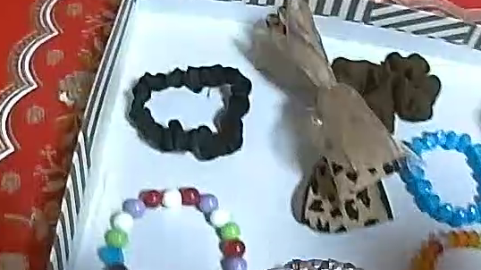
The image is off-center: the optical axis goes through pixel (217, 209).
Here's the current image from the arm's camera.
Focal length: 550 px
1. With the camera at the origin and axes x right, y down, z forward, what are the coordinates of the black scrunchie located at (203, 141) in cm?
[-0.6, -2.8, 28.1]
